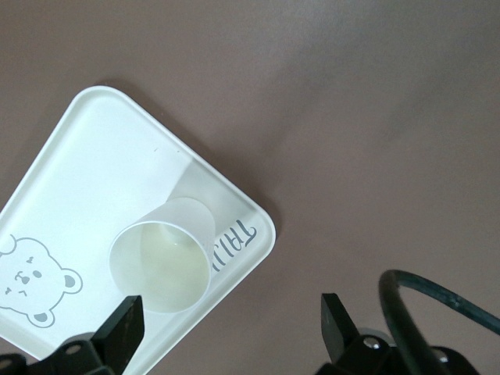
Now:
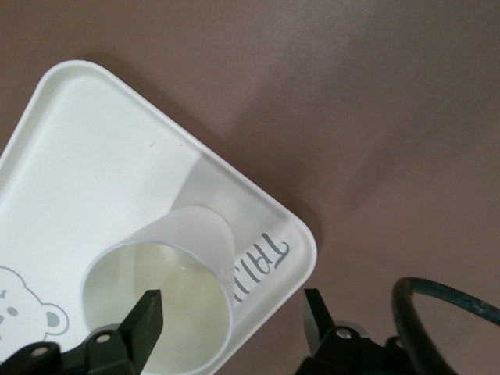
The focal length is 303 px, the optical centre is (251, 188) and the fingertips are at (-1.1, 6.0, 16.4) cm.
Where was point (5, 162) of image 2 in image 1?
[40, 161]
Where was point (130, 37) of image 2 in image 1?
[142, 68]
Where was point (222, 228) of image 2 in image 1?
[206, 215]
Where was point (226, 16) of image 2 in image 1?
[217, 52]
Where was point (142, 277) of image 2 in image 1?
[146, 249]
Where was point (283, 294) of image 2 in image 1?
[250, 266]
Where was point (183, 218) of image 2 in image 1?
[177, 206]
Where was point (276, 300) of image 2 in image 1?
[244, 270]
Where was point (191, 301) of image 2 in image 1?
[181, 267]
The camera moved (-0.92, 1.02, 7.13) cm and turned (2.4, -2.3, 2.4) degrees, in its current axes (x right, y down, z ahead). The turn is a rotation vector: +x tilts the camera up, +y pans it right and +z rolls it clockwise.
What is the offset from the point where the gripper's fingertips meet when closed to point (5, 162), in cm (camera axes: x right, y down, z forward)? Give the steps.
In image 1: (40, 161)
Lens distortion: small
Without the rotation = (40, 161) rotated by (-2.4, 2.3, -2.4) degrees = (57, 183)
Parallax in x = 57 − 5 = 52 px
Pixels from centre = 57 − 251 = -194 px
Depth = (focal length × move right − pixels from centre × move ahead) ÷ parallax = (303 × (-0.92) − (-194) × 7.13) ÷ 52 = (-278.76 − (-1383.22)) ÷ 52 = 1104.46 ÷ 52 = 21.2 cm
Right of the camera ≈ -17.4 cm
Down from the camera ≈ -1.8 cm
Offset = (right, down, depth) − fingertips = (-17.4, -1.8, 21.2) − (-1.1, 6.0, 16.4) = (-16.3, -7.8, 4.8) cm
Between the fingers? no
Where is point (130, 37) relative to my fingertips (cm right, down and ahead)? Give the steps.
In image 1: (142, 68)
Lens distortion: small
Without the rotation = (142, 68) rotated by (-2.4, 2.3, -2.4) degrees = (153, 88)
Parallax in y = 88 − 37 = 51 px
Pixels from centre = 88 − 188 = -100 px
Depth = (focal length × move down − pixels from centre × move ahead) ÷ parallax = (303 × 1.02 − (-100) × 7.13) ÷ 51 = (309.06 − (-713)) ÷ 51 = 1022.06 ÷ 51 = 20.0 cm
Right of the camera ≈ -8.1 cm
Down from the camera ≈ -10.1 cm
Offset = (right, down, depth) − fingertips = (-8.1, -10.1, 20.0) − (-1.1, 6.0, 16.4) = (-7.0, -16.1, 3.6) cm
Between the fingers? no
